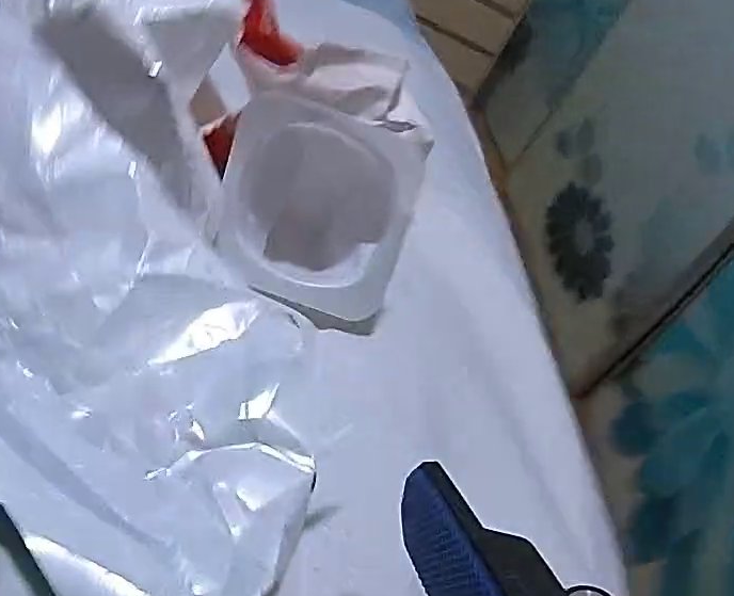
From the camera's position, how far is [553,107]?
1.56 metres

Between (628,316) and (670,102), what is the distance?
1.399 ft

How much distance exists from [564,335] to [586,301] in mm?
82

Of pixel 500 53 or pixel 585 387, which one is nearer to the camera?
pixel 585 387

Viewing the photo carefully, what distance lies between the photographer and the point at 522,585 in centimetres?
8.5

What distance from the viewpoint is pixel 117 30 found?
6.21 inches

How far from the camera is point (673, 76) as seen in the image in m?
1.17

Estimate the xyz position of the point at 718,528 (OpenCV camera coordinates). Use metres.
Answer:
(0.533, 0.313, 0.814)

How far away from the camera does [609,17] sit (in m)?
1.41

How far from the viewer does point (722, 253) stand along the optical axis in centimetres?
96.9

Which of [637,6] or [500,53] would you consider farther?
[500,53]

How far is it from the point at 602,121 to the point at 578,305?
0.41 metres

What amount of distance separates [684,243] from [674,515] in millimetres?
450

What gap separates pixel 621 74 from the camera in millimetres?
1326

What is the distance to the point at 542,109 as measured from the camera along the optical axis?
5.255 ft

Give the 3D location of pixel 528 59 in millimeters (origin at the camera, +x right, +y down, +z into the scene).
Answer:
(482, -656, 1725)

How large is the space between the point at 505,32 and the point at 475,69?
0.16 metres

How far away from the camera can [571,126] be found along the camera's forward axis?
1.47m

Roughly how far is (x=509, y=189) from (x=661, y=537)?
98.6cm

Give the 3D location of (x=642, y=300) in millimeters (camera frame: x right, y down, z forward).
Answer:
(510, 0, 1124)
